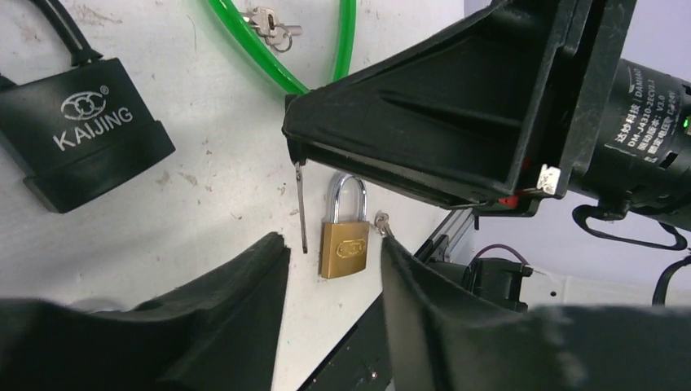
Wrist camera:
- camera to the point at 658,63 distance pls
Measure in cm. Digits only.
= 54.7
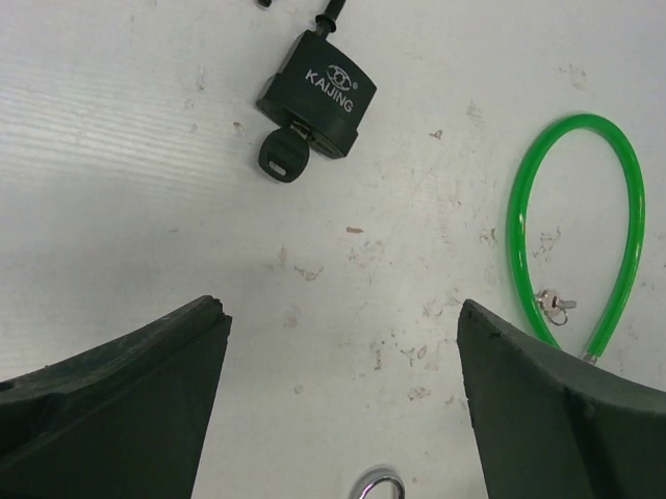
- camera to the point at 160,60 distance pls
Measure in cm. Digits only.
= 23.3
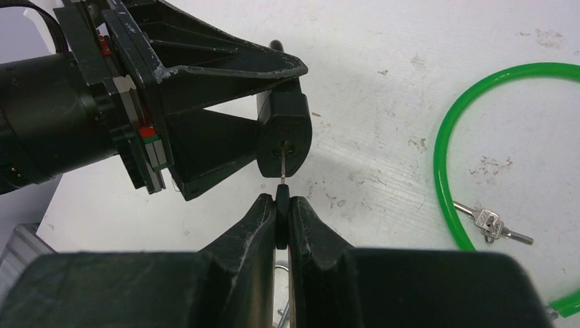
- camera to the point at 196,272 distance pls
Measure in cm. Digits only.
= 3.5
